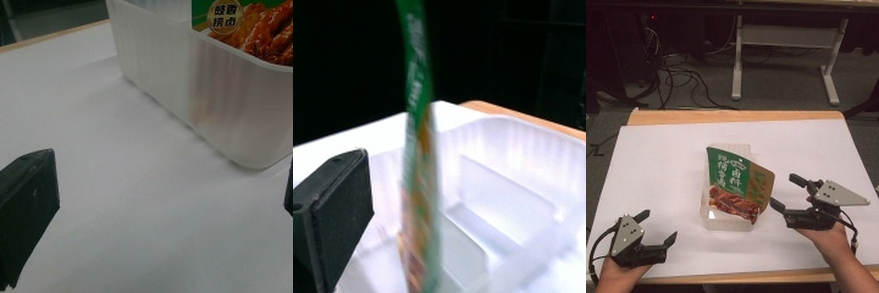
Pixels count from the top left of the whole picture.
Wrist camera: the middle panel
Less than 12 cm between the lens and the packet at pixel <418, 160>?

No

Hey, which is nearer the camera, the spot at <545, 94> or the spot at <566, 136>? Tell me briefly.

The spot at <566, 136>, I think.

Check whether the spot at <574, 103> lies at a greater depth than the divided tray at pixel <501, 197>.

Yes

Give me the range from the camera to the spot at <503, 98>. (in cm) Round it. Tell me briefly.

The spot at <503, 98> sits about 164 cm away.

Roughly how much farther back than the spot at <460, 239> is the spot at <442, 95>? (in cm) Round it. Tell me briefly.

Something like 137 cm.

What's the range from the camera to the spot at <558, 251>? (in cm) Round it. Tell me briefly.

Estimated at 28 cm.

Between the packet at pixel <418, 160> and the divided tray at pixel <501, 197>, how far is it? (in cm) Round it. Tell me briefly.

They're about 16 cm apart.

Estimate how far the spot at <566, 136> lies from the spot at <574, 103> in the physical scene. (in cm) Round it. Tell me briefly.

About 144 cm, straight-line.

